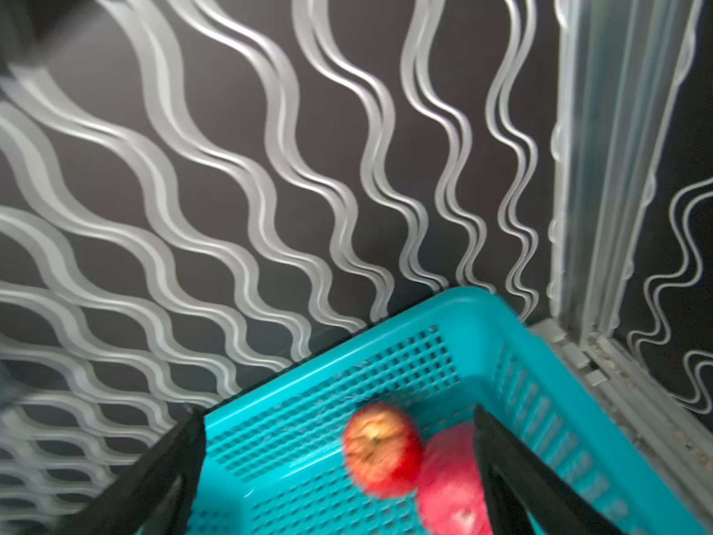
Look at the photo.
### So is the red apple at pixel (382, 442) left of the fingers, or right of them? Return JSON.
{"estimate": "right"}

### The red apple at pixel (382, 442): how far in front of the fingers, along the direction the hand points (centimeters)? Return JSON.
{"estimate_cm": 9.4}

